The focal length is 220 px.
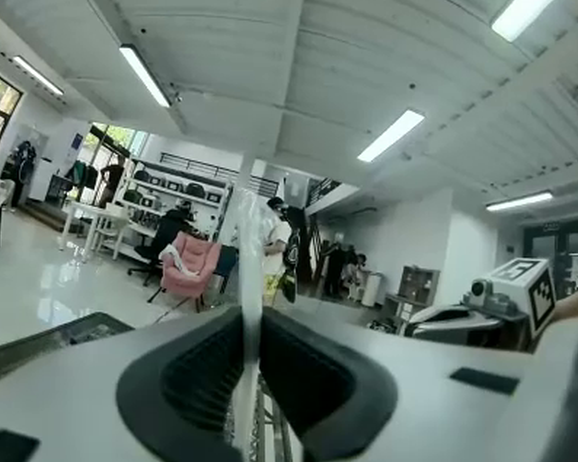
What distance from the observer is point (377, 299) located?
16.429 feet

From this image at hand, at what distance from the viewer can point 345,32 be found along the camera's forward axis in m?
1.459

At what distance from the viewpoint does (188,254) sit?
2.743m

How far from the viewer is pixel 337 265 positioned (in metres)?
4.940

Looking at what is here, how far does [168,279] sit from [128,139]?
13.431 feet

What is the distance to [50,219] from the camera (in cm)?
292.0

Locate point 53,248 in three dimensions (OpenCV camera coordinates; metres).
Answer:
(-3.433, 0.392, 2.171)

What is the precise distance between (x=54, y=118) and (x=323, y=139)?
6.044 m

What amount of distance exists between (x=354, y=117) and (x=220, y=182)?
7.882ft

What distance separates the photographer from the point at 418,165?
3348mm

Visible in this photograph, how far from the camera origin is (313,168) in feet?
13.888

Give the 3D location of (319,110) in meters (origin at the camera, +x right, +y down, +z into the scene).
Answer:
(0.445, -1.579, 2.656)

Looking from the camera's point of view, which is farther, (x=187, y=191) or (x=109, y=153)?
(x=109, y=153)

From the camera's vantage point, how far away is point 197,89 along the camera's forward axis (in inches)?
101.04

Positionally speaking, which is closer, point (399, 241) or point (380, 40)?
point (380, 40)

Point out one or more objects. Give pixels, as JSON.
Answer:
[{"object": "thin translucent straw", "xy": [249, 244]}]

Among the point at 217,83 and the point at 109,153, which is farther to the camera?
the point at 109,153

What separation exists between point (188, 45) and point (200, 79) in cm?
60.3
